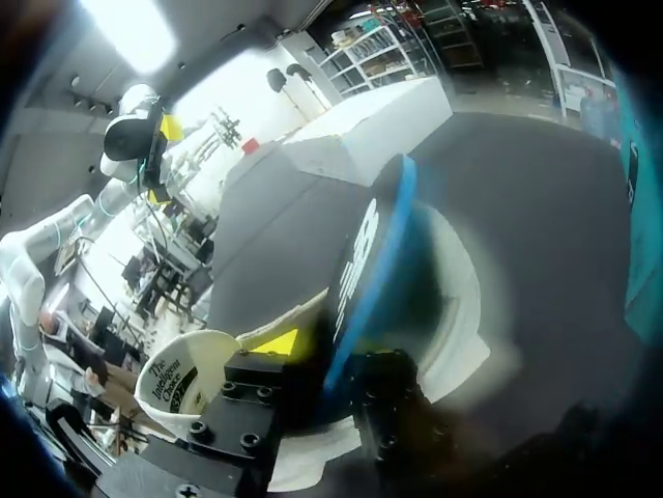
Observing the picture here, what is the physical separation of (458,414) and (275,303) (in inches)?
10.16

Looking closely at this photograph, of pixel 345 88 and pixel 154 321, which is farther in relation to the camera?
pixel 345 88

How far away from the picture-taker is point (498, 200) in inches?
7.04

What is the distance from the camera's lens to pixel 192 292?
172.9cm

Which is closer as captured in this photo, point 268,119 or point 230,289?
point 230,289

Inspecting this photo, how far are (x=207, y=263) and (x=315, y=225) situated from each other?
7.016ft

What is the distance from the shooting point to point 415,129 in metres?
0.330

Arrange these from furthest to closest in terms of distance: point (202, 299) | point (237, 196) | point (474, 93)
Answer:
point (474, 93)
point (202, 299)
point (237, 196)

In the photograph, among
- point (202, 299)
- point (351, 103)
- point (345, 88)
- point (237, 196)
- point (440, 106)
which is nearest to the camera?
point (440, 106)

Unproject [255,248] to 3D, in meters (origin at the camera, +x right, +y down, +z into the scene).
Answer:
(-0.150, -0.007, 0.457)

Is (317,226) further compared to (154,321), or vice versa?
(154,321)

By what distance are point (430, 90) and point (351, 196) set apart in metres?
0.280

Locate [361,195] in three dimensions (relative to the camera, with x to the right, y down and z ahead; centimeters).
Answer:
(5.8, -9.0, 34.3)

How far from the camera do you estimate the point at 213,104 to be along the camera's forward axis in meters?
1.129

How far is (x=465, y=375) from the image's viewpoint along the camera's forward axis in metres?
0.113

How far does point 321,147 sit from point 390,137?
0.414 feet

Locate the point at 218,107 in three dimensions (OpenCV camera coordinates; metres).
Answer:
(-0.743, -1.000, 1.147)

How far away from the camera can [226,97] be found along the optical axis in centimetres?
321.8

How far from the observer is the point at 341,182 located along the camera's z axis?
41.4cm

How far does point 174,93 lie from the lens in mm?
2679

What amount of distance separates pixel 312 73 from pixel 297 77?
1.127ft

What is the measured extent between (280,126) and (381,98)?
438.7 cm

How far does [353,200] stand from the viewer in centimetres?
34.5
